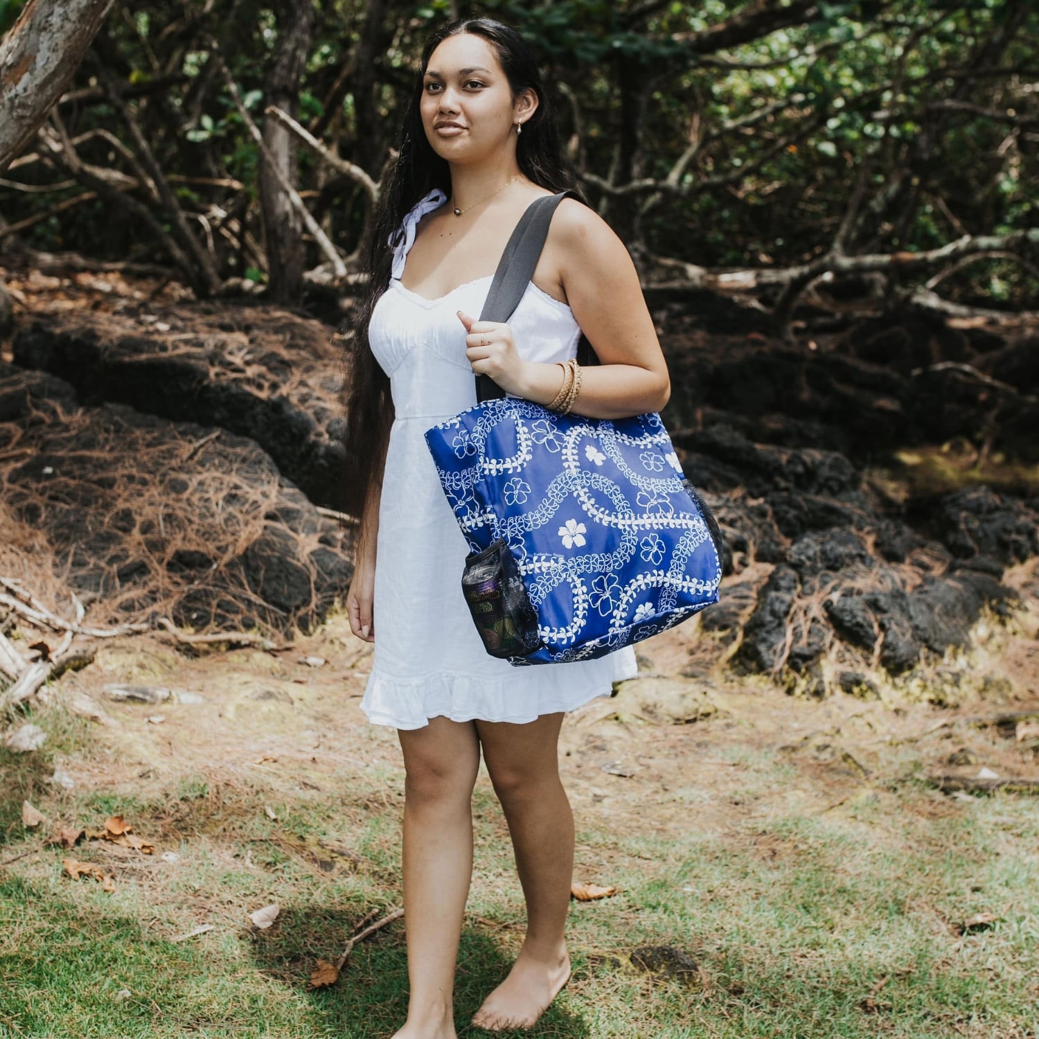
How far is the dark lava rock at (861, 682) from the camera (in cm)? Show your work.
Endpoints: (837, 680), (878, 687)
Real span ≈ 16.7 cm
Apparent span = √((878 − 837)² + (687 − 680)²) = 42 px
Focal length ≈ 1090 px
Depth = focal length × real span ÷ apparent span = 1090 × 16.7 ÷ 42 = 433.4 cm
